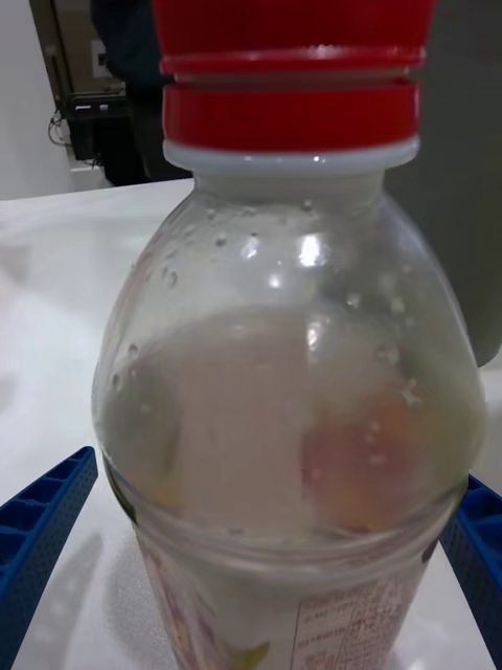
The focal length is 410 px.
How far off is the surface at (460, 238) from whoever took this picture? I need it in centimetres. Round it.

24 centimetres.

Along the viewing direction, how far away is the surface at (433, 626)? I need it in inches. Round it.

7 inches.

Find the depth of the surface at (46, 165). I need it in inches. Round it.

92 inches.

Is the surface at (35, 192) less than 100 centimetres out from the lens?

No.

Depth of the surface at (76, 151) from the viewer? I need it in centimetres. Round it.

242 centimetres.

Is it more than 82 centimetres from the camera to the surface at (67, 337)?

No.

